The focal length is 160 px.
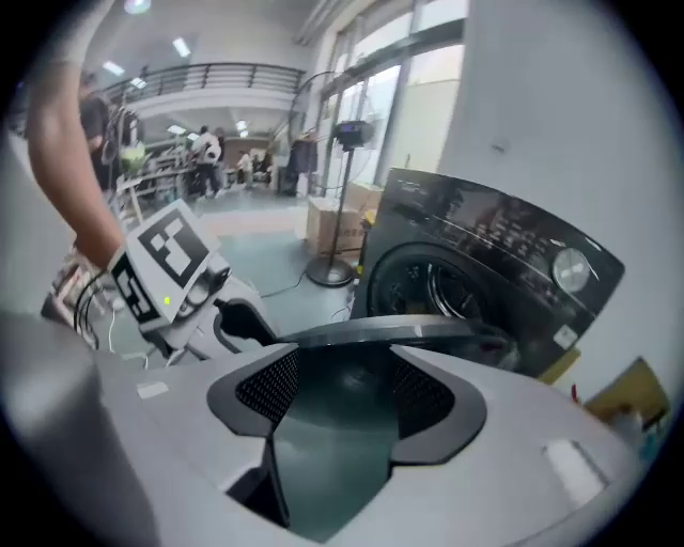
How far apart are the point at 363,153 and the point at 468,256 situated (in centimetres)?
233.3

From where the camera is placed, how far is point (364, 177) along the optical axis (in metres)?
2.038

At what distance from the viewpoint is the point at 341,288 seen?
3.948ft

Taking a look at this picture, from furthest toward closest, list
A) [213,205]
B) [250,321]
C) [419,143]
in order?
[213,205]
[419,143]
[250,321]

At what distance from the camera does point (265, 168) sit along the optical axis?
11.652 feet

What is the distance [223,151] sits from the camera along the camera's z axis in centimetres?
334.5

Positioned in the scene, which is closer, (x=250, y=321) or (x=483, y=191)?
(x=250, y=321)

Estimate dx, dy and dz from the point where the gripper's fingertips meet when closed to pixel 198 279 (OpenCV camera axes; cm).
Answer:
(-12.9, -4.2, 1.5)

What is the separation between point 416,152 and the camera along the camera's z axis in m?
1.284

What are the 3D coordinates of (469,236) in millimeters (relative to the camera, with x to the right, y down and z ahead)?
(247, -61, 264)

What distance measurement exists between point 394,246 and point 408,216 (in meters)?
0.095

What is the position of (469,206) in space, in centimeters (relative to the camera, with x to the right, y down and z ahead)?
(24.5, -11.9, 25.4)

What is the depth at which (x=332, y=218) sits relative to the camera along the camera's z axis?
1.315 meters

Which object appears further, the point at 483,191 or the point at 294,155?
the point at 294,155

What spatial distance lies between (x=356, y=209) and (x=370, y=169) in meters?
0.925

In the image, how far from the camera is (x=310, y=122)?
9.635ft

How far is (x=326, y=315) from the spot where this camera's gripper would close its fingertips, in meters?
0.912

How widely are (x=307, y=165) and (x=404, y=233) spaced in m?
3.418

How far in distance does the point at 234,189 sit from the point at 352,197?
4.368 meters

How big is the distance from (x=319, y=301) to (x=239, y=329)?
2.921 ft

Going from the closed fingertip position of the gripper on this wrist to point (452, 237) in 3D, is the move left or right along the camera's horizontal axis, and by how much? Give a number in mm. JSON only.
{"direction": "right", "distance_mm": 236}

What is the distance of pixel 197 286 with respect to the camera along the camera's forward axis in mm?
118

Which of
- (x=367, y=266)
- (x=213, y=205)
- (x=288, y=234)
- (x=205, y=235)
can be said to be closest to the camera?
(x=205, y=235)

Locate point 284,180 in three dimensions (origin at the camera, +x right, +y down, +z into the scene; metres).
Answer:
(-1.511, -2.288, 3.761)

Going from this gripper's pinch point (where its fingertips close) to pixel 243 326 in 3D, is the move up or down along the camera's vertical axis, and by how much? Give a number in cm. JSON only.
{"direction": "down", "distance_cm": 2.4}

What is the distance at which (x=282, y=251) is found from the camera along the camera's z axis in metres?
1.524
